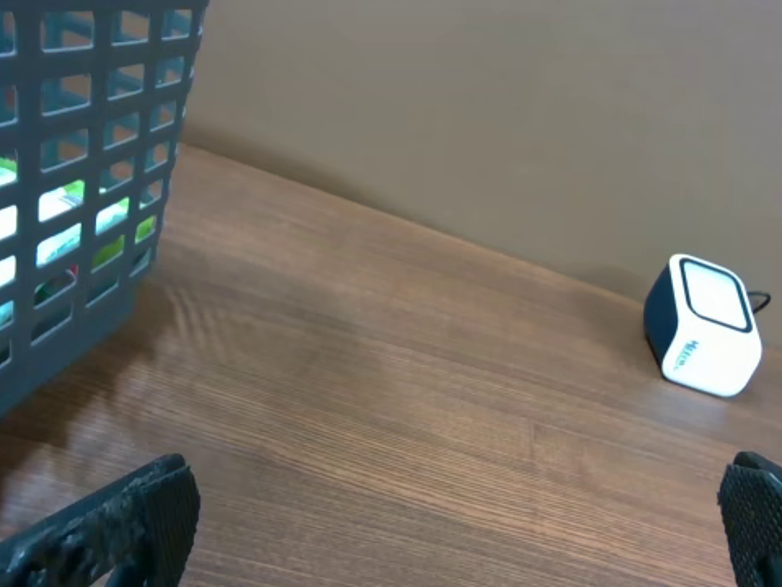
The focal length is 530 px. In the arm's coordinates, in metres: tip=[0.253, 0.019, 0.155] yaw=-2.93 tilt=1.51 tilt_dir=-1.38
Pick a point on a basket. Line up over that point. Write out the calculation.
Basket: at (67, 72)
Spot straight below the gripper: below the image
Error right in the image ≈ -0.152 m
Error up in the image ≈ 0.138 m
Image right, in the arm's axes = (cos(yaw), sin(yaw)) = (cos(-2.93), sin(-2.93)) = (-0.978, -0.210)
Image up, in the arm's axes = (-sin(yaw), cos(yaw)) = (0.210, -0.978)
Move = error right * image right + error up * image up = -0.152 * (-0.978, -0.210) + 0.138 * (0.210, -0.978) = (0.178, -0.103) m
Goal = tip + move = (0.253, 0.019) + (0.178, -0.103) = (0.431, -0.084) m
Distance to move = sqrt(0.178^2 + (-0.103)^2) = 0.206 m
Lined up before moving (within 0.02 m)? 0.206 >= 0.02, so no
